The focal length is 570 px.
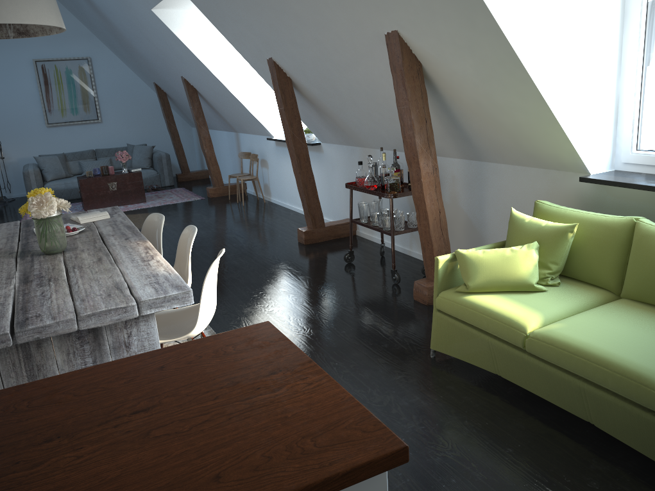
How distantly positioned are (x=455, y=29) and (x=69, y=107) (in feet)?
30.8

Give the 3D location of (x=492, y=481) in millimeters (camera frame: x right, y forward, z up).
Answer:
(660, 2278, -944)

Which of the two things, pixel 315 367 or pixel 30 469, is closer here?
pixel 30 469

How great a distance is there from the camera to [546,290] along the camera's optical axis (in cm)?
296

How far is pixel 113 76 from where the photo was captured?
1085 centimetres

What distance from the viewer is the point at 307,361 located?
1.41 metres

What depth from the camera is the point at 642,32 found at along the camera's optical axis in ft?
10.3

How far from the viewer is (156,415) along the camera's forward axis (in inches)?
47.9

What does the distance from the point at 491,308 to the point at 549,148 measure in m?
1.20

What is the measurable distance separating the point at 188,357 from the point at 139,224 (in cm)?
641

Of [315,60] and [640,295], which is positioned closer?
[640,295]

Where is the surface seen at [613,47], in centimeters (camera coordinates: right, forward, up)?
(163, 324, 113)

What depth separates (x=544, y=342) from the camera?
2.54 meters

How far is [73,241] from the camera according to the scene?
11.2 feet

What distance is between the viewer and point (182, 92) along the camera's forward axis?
946 cm

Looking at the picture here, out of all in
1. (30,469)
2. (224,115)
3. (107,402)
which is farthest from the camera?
(224,115)

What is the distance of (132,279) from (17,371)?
588 millimetres

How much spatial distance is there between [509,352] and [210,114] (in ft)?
25.2

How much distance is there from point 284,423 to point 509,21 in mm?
2487

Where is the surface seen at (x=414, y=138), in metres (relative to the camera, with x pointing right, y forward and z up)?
(0.57, 3.74, 0.70)

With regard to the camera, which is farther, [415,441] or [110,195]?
[110,195]

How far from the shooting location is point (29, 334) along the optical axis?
2138 mm

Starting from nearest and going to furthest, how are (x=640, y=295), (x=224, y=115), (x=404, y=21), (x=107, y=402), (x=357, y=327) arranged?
(x=107, y=402), (x=640, y=295), (x=404, y=21), (x=357, y=327), (x=224, y=115)
